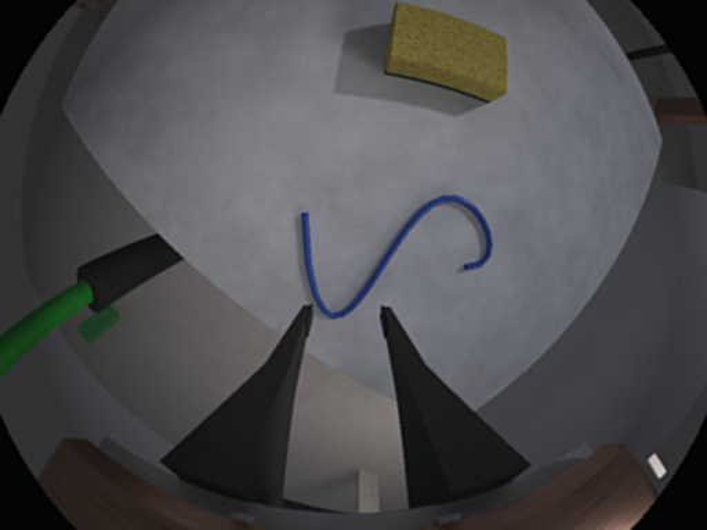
Which is farther out, the sponge at [446, 53] or the point at [329, 264]?
The point at [329, 264]
distance camera the point at [356, 436]
[cm] Roughly is fine. Don't use digits.
One hundred sixty-three centimetres
What's the spatial distance between the point at [329, 264] and the sponge at [446, 53], in cm? Roughly is fine. Don't use digits.
Twenty-one centimetres
The point at [138, 232] — depth, in cm? Roughly is fine. Don't use digits.
One hundred six centimetres
Which is closest to the camera between the point at [385, 436] and the point at [442, 33]?
The point at [442, 33]
Which would the camera see as farther away: the point at [178, 385] or the point at [424, 159]?
The point at [178, 385]
distance from the point at [138, 232] to the point at [385, 436], in cm? Roughly is fine. Don't use digits.
Two hundred thirty-nine centimetres
how far away is the point at [178, 385] from the point at [424, 159]
[cm] Roughly is fine. Don't use digits.
Two hundred thirty-nine centimetres
